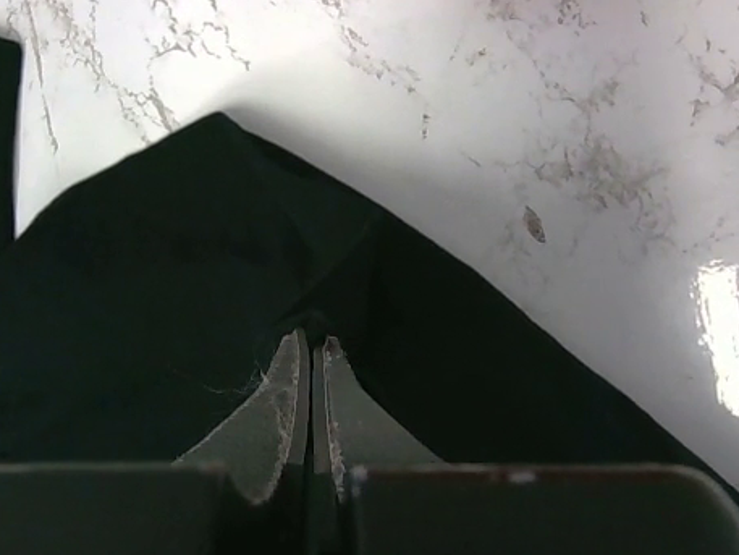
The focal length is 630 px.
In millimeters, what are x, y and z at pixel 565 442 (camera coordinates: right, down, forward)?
(69, 58, 229)

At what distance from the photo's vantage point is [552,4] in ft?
0.718

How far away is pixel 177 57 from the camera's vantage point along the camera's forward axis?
28.2 cm

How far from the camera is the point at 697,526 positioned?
0.111ft

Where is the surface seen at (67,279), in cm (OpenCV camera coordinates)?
(-15.3, 0.1, 30.7)

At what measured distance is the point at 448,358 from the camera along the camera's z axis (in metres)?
0.241

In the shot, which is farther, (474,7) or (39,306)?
(39,306)

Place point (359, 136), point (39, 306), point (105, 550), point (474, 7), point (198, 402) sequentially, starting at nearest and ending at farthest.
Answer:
1. point (105, 550)
2. point (474, 7)
3. point (359, 136)
4. point (198, 402)
5. point (39, 306)

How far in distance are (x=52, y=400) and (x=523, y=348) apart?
0.809ft

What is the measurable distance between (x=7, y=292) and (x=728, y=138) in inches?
13.11

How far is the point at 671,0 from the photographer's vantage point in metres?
0.205

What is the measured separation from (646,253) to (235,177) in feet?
0.535

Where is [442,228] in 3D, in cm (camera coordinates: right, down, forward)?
(2.8, -1.9, 24.6)

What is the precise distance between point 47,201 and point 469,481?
349 millimetres

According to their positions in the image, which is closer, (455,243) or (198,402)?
(455,243)

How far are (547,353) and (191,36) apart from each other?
0.203 metres

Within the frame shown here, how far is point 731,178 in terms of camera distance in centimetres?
20.7

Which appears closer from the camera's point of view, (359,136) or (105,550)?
(105,550)

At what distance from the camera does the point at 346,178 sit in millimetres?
258

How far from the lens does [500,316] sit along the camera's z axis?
236 mm

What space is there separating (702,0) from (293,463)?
20.0 centimetres

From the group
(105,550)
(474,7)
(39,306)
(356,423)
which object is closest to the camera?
(105,550)

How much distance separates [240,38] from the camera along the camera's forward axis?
0.880 ft
